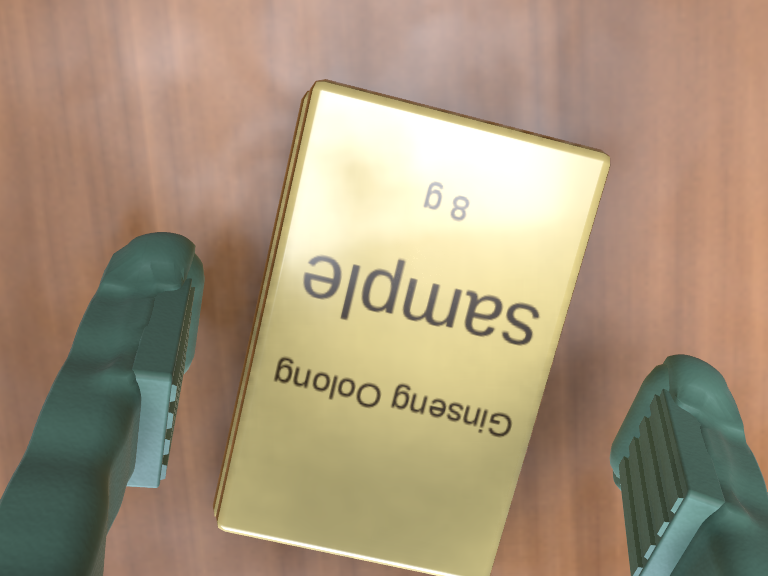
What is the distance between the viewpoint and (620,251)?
0.561ft

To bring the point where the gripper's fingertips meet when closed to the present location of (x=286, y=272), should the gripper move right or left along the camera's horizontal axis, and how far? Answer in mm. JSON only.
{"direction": "left", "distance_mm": 29}

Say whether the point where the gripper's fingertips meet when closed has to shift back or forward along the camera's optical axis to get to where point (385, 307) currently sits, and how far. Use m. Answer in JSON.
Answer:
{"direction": "forward", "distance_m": 0.020}

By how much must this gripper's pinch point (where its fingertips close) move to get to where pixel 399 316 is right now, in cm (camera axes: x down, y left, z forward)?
(-0.8, 0.3, 2.1)

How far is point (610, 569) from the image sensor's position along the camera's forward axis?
0.186m

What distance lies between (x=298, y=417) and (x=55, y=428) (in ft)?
0.262

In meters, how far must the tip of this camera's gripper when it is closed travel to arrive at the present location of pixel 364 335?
0.024

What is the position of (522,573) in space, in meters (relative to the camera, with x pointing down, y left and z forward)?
(0.078, -0.038, 0.185)

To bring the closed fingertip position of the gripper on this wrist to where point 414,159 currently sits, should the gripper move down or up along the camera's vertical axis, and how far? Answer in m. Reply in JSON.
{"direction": "up", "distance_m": 0.043}

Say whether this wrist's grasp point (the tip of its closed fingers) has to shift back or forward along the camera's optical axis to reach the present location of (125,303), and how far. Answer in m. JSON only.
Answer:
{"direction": "back", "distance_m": 0.026}

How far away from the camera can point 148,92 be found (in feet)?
0.529

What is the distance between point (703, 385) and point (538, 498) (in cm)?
7.2

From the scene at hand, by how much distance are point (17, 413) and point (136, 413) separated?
0.329 feet

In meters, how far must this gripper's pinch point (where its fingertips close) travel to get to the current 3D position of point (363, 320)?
0.025

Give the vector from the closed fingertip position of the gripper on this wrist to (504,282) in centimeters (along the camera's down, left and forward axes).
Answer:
(-1.5, -2.1, 2.0)

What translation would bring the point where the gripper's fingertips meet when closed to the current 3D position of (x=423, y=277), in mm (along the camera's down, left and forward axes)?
(-17, -2, 19)

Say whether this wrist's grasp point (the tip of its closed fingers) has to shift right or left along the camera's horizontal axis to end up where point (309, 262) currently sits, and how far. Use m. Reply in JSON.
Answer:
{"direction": "left", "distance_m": 0.024}

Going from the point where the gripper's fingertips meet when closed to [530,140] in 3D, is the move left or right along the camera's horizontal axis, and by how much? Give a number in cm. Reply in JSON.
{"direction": "right", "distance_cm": 2.6}

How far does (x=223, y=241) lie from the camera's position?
0.168 metres

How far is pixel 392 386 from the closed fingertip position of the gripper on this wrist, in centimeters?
2.6
